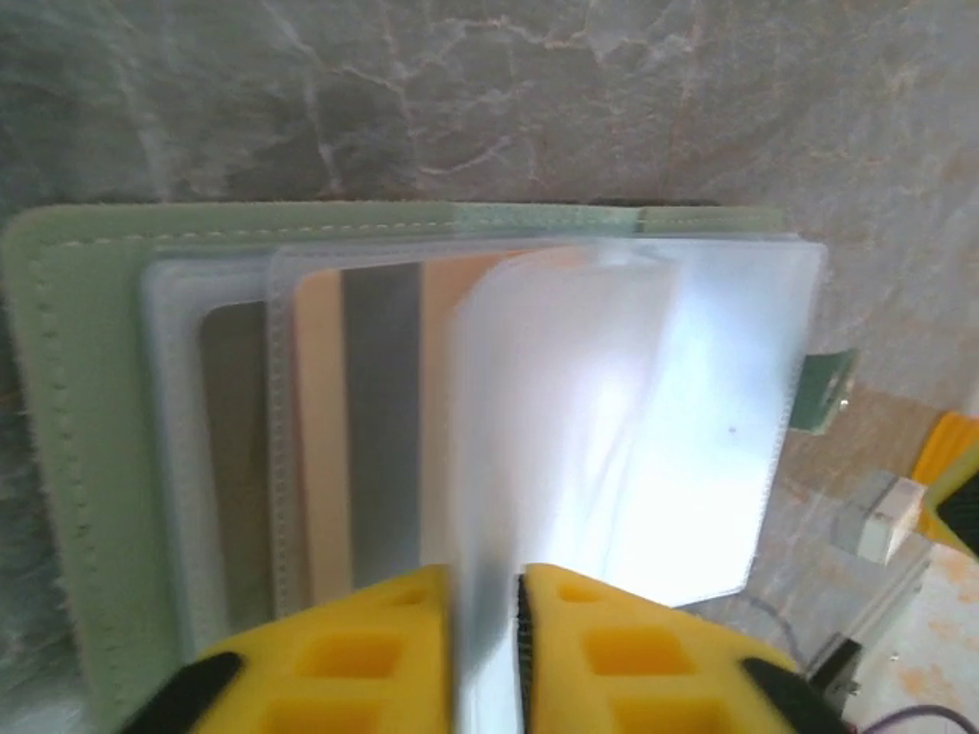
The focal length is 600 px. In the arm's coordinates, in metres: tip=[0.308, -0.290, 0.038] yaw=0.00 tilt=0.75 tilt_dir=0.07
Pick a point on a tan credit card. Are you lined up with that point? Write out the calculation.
Tan credit card: at (318, 428)
Where the gripper would land, going straight down: (451, 560)
Gap right in the image ≈ -0.018 m
Gap up in the image ≈ 0.031 m
Image right, in the arm's axes = (cos(yaw), sin(yaw)) = (cos(0.00), sin(0.00)) = (1.000, 0.000)
Image up, in the arm's axes = (-sin(yaw), cos(yaw)) = (0.000, 1.000)
Move = gap right * image right + gap up * image up = -0.018 * (1.000, 0.000) + 0.031 * (0.000, 1.000) = (-0.018, 0.031) m
Target = tip + move = (0.308, -0.290) + (-0.018, 0.031) = (0.290, -0.259) m
Length of the move = sqrt((-0.018)^2 + 0.031^2) = 0.036 m
Lined up (within 0.02 m)? 0.036 >= 0.02, so no
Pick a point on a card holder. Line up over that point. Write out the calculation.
Card holder: at (77, 459)
Where the gripper would land, going straight down: (451, 560)
Gap right in the image ≈ -0.044 m
Gap up in the image ≈ 0.031 m
Image right, in the arm's axes = (cos(yaw), sin(yaw)) = (cos(0.00), sin(0.00)) = (1.000, 0.000)
Image up, in the arm's axes = (-sin(yaw), cos(yaw)) = (0.000, 1.000)
Move = gap right * image right + gap up * image up = -0.044 * (1.000, 0.000) + 0.031 * (0.000, 1.000) = (-0.044, 0.031) m
Target = tip + move = (0.308, -0.290) + (-0.044, 0.031) = (0.264, -0.259) m
Length of the move = sqrt((-0.044)^2 + 0.031^2) = 0.054 m
Lined up before the move (within 0.02 m)? 0.054 >= 0.02, so no
